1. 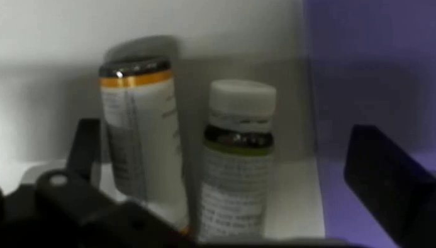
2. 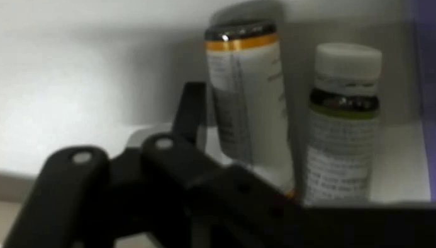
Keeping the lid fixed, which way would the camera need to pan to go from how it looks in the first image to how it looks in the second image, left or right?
left
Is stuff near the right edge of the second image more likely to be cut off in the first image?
no
